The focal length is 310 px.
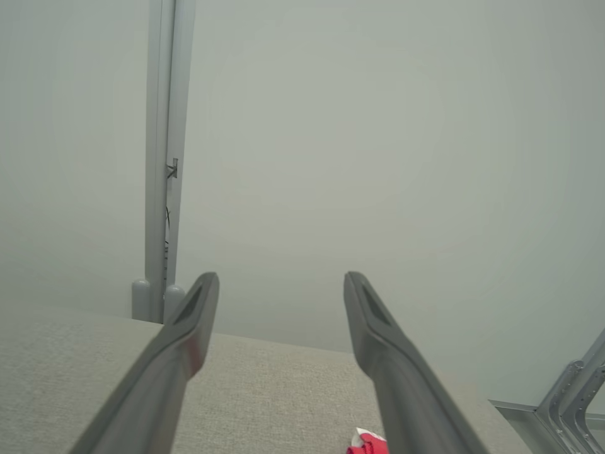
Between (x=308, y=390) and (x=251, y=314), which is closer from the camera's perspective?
(x=308, y=390)

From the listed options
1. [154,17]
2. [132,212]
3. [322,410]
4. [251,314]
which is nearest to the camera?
[322,410]

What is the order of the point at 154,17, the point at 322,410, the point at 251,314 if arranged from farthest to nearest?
the point at 251,314 → the point at 154,17 → the point at 322,410

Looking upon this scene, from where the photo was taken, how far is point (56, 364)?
24.5 centimetres

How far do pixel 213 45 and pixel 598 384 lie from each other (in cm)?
106.1

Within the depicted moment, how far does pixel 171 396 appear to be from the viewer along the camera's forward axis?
0.203ft

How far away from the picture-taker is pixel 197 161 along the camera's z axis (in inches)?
21.81

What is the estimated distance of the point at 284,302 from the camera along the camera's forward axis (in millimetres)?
655

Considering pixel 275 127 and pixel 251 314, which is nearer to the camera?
pixel 275 127

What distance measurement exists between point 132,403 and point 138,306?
67.5cm

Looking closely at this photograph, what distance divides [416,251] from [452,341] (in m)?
0.25

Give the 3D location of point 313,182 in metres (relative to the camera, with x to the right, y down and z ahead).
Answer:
(0.018, -0.079, 0.576)

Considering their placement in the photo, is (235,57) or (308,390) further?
(235,57)

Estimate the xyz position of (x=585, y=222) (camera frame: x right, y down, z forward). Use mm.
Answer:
(540, -8, 627)

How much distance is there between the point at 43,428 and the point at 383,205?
555 mm

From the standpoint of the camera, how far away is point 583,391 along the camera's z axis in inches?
28.06

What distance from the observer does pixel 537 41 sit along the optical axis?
20.67 inches

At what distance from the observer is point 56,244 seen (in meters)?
0.58

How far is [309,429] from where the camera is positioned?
25.2 centimetres

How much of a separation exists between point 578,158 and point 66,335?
0.82m

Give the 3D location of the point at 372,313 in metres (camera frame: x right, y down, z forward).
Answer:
(0.019, 0.024, 0.087)

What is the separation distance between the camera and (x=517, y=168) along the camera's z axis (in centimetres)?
58.7

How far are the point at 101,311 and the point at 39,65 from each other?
48.2cm
